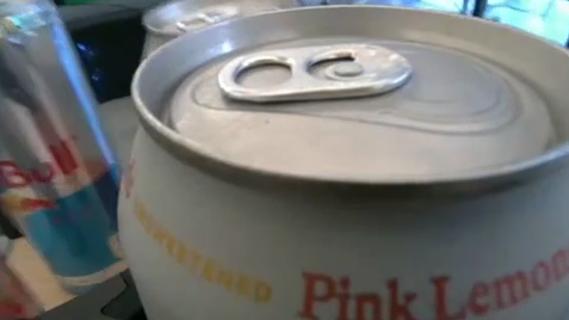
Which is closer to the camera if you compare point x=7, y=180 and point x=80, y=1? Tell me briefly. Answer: It's point x=7, y=180.
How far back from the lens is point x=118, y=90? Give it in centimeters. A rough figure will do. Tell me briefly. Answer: Close to 244 cm.
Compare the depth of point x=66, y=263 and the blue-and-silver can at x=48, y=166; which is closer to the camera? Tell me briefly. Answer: the blue-and-silver can at x=48, y=166
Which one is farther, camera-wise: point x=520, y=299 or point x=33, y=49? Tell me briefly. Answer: Point x=33, y=49 sits farther back.
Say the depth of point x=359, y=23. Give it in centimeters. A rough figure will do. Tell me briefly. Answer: About 10 cm from the camera.
